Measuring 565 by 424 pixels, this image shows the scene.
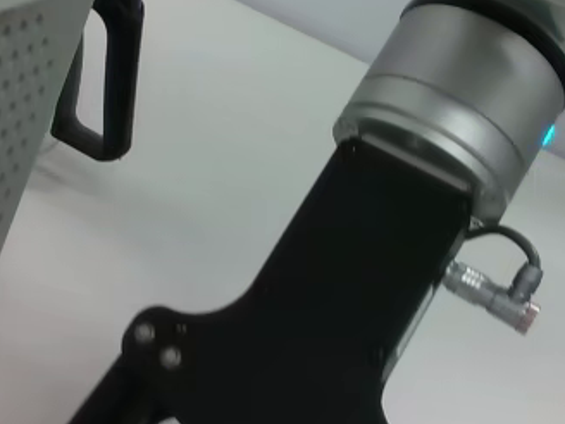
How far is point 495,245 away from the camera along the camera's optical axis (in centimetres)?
67.7

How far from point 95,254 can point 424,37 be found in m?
0.236

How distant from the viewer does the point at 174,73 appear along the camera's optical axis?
730 millimetres

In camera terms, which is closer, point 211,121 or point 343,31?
point 211,121

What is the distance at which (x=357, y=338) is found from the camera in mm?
275

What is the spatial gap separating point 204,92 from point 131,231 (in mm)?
220

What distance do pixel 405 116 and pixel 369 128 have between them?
0.012m

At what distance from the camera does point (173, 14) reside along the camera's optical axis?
84.1 cm

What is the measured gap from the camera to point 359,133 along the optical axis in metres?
0.303

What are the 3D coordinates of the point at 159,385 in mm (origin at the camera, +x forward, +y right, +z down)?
(271, -31, 44)

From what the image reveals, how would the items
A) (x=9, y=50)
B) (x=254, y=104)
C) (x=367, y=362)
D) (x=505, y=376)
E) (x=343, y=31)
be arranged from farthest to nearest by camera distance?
(x=343, y=31), (x=254, y=104), (x=505, y=376), (x=9, y=50), (x=367, y=362)

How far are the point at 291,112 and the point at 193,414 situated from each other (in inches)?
19.63

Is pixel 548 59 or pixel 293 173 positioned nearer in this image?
pixel 548 59

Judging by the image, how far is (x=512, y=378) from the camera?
21.13 inches

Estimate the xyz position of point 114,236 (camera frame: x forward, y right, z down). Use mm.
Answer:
(508, -81, 12)

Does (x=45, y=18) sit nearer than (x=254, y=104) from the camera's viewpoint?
Yes

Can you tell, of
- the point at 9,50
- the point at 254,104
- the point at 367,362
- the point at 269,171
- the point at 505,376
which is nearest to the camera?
the point at 367,362

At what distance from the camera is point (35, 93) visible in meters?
0.347

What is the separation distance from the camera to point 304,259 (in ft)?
0.933

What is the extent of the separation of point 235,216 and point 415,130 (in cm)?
29.3

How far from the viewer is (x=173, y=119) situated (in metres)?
0.657

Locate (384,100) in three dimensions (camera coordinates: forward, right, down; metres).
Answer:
(0.298, 0.029, -0.032)

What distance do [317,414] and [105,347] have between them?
0.184m
